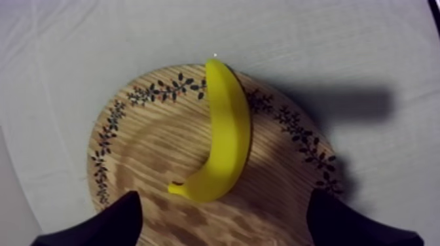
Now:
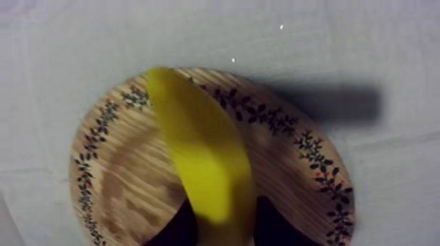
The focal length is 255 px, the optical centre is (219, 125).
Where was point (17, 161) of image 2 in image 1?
[39, 168]
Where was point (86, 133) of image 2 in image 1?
[100, 132]
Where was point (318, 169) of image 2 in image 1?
[300, 140]
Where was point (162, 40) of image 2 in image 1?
[155, 45]
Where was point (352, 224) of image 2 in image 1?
[342, 191]
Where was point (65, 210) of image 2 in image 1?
[85, 207]
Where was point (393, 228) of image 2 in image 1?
[387, 196]
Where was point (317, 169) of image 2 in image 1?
[299, 141]
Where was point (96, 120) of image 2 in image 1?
[107, 119]
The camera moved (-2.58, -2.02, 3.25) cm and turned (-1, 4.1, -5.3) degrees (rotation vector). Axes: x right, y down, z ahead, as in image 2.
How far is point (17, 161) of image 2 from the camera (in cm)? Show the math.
Match in image 1: (39, 168)
Lens distortion: too large to triangulate
Estimated depth ≈ 32.0 cm
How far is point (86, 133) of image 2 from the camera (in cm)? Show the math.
Match in image 1: (100, 132)
Lens distortion: too large to triangulate
Estimated depth ≈ 24.4 cm
